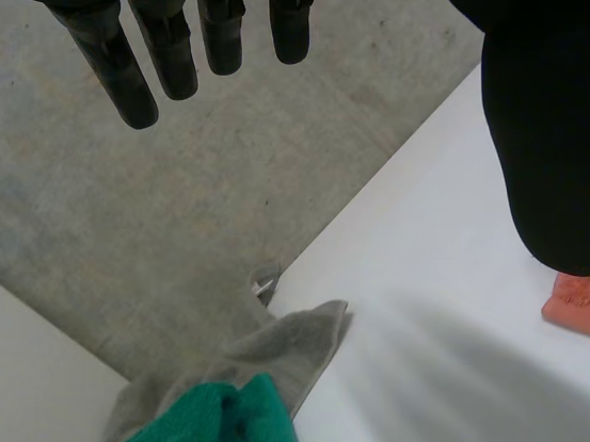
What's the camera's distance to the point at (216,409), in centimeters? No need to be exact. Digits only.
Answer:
31
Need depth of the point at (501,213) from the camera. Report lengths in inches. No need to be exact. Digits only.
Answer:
13
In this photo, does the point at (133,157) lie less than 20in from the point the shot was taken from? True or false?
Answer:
False.
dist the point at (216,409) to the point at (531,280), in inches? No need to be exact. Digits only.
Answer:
9
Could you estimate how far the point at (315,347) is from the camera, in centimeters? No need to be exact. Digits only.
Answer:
39
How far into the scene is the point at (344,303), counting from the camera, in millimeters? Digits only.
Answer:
388
